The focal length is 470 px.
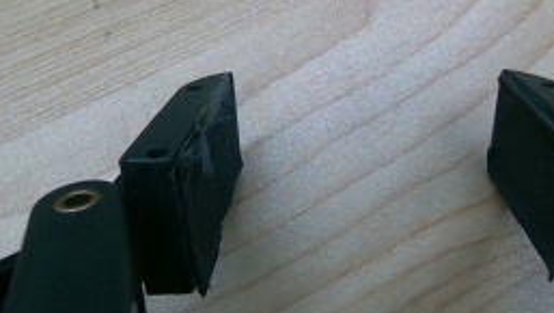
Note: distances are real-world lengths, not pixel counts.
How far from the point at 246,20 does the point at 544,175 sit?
84 mm

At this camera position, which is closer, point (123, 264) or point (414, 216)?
point (123, 264)

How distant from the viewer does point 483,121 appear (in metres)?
0.107

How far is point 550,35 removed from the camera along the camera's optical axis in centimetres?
11.4

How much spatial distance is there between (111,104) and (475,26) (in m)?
0.096

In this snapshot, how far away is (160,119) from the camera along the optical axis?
3.21 inches

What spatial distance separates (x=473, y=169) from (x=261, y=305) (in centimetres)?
5.5

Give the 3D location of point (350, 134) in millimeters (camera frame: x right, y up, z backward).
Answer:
(18, 5, -110)

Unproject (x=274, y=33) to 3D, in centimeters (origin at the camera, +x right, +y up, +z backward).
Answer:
(0.0, 3.3, -12.4)

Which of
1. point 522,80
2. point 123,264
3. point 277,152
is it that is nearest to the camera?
point 123,264

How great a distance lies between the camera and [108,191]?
0.073 metres

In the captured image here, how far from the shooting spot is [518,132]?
8.2 cm

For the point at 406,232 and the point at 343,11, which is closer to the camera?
the point at 406,232

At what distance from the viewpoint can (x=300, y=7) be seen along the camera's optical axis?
0.413 ft

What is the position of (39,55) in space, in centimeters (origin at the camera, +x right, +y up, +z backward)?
(-6.2, 2.7, -12.9)

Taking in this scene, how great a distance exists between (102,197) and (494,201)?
0.259 feet

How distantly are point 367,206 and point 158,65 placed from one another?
0.212ft

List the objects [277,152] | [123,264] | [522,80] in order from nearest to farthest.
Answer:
1. [123,264]
2. [522,80]
3. [277,152]

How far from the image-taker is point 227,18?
127 mm

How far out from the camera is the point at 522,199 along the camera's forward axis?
0.083 m

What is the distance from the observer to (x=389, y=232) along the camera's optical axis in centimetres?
10.1

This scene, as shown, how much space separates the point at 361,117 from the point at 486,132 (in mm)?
30

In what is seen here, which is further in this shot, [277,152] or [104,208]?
[277,152]
